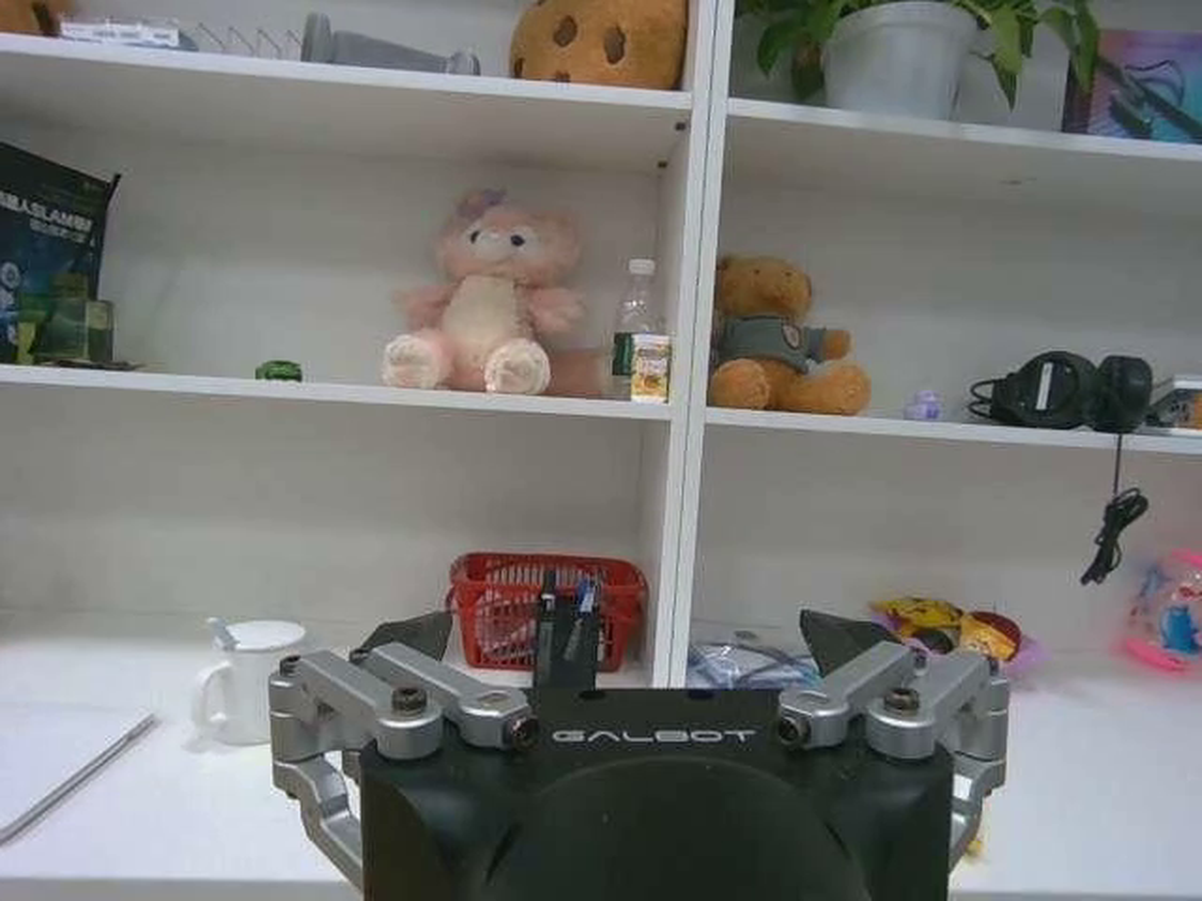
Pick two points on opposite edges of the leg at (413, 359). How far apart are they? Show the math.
True span ≈ 7.9 cm
Opposite edges: (384, 359), (451, 359)
Apparent span = 451 − 384 = 67 px
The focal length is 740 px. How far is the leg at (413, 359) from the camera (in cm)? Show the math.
Distance from the camera = focal length × true span ÷ apparent span = 740 × 7.9 ÷ 67 = 87.3 cm
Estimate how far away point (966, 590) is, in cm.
113.2
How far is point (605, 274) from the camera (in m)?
1.051
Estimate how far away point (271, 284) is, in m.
1.024
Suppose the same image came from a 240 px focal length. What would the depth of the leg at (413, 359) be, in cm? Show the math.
Distance from the camera = focal length × true span ÷ apparent span = 240 × 7.9 ÷ 67 = 28.3 cm
